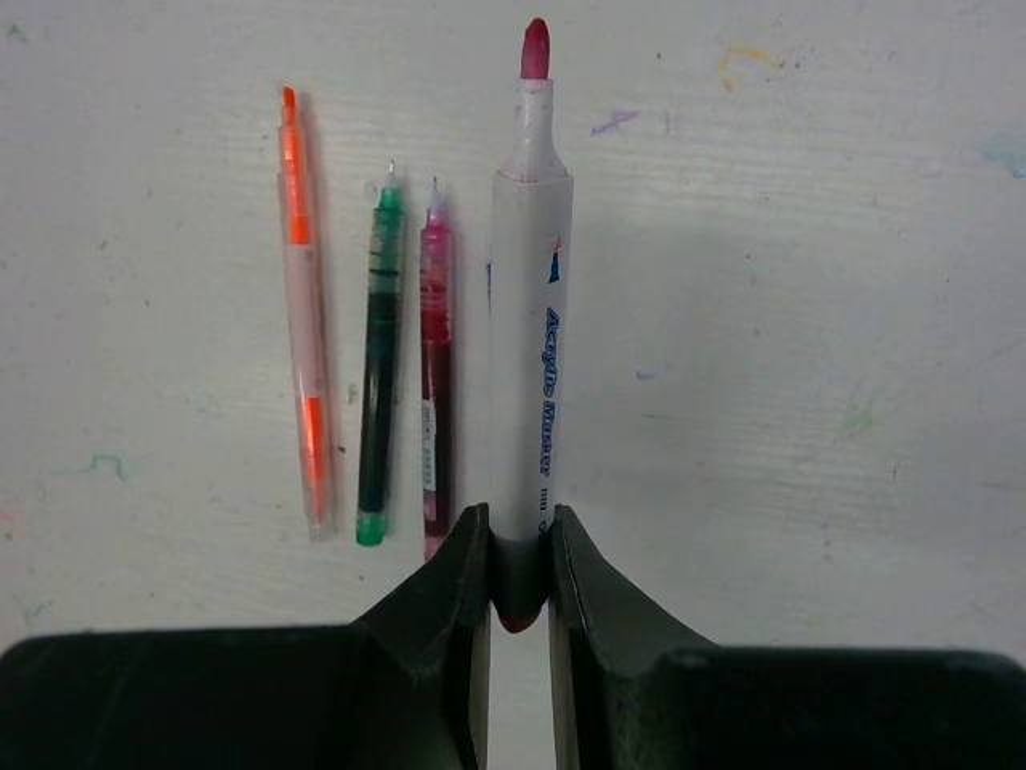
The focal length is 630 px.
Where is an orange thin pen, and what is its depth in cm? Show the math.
Position in the image: (294, 180)
Opposite edges: (289, 88), (321, 538)
Apparent size = √((321 - 289)² + (538 - 88)²) = 451 px
Real size ≈ 14.3 cm
Depth = focal length × real size / apparent size = 630 × 14.3 / 451 = 20.0 cm
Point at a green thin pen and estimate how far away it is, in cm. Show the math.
Position in the image: (387, 236)
Opposite edges: (372, 545), (390, 163)
Apparent size = √((390 - 372)² + (545 - 163)²) = 382 px
Real size ≈ 12.2 cm
Depth = focal length × real size / apparent size = 630 × 12.2 / 382 = 20.1 cm
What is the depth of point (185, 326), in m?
0.214
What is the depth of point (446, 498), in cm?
20.2
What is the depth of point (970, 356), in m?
0.169
